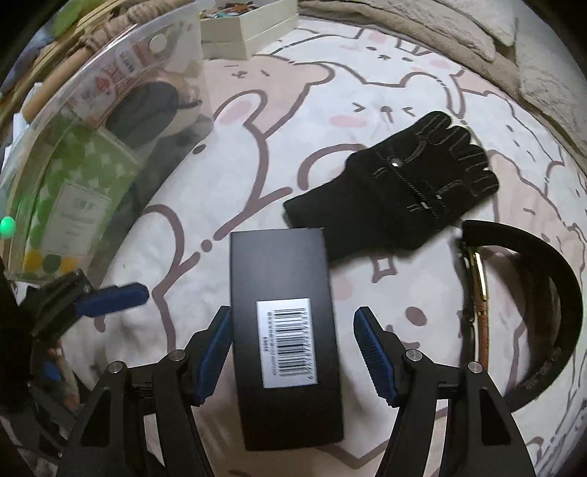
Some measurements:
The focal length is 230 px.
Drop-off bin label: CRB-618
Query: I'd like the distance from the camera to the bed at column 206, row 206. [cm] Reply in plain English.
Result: 22.9 cm from the camera.
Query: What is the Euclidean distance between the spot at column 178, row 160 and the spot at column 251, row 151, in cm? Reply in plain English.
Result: Around 10.6 cm, point to point.
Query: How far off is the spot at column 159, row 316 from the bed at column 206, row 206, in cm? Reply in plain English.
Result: About 12.6 cm apart.
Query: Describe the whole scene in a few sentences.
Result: A black box with a white barcode label lies on a pale fabric surface with a brown, winding pattern, between the dark fingers of a gripper. Behind it is a black glove, and to the right are a curved black band and a thin item with a wooden-looking part. At the upper left is a clear container with a green package inside.
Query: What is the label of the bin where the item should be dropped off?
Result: CRB-618
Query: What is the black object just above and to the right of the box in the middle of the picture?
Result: A black glove
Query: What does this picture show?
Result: It shows a gripper's dark fingers on either side of a black box with a barcode label, with a black glove and other items around it on a patterned fabric surface.
